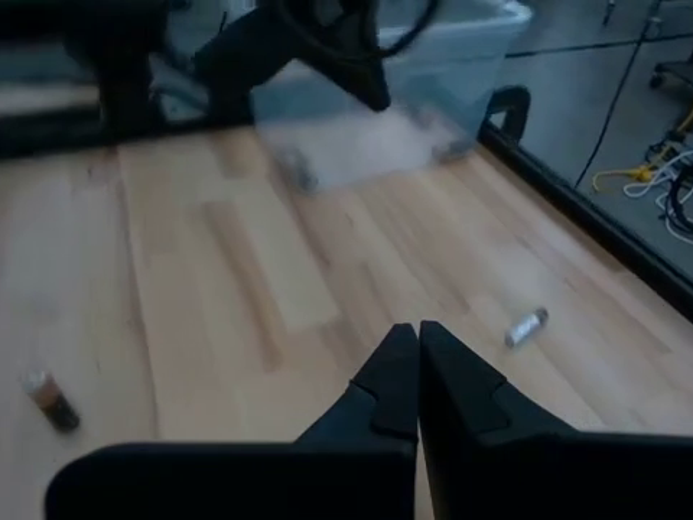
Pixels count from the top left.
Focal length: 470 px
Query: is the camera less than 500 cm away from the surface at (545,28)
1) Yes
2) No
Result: 1
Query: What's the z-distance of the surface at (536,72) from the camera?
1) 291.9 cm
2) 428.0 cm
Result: 1
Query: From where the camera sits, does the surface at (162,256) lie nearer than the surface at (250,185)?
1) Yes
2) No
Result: 1
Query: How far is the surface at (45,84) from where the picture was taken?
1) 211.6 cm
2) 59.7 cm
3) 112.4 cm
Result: 2
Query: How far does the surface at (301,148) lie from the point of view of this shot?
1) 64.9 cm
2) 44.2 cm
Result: 2
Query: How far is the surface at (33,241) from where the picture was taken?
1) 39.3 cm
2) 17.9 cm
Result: 1
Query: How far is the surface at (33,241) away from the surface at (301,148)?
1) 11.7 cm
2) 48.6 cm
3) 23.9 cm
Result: 3
